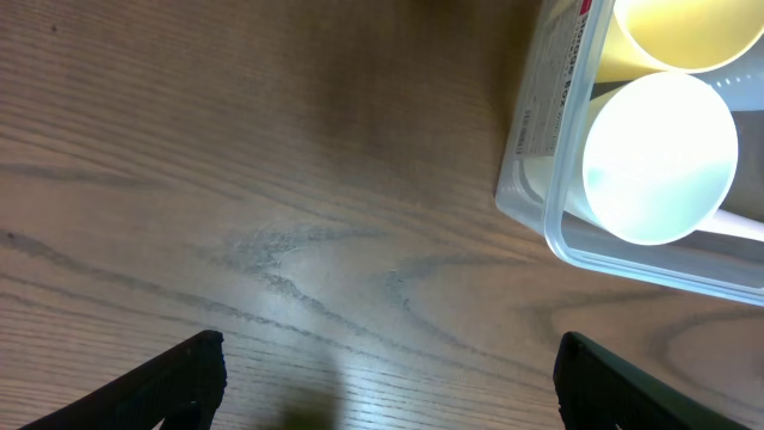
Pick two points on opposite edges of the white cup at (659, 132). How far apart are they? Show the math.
Physical size ≈ 7.6 cm
Opposite edges: (657, 73), (665, 243)
Apparent size = √((665 - 657)² + (243 - 73)²) = 170 px
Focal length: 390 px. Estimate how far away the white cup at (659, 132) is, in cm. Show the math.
Depth = focal length · physical size / apparent size = 390 · 7.6 / 170 = 17.4 cm
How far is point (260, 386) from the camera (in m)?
0.27
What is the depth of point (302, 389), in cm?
26.9
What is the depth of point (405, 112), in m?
0.25
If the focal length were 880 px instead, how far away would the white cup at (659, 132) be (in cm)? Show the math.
Depth = focal length · physical size / apparent size = 880 · 7.6 / 170 = 39.3 cm
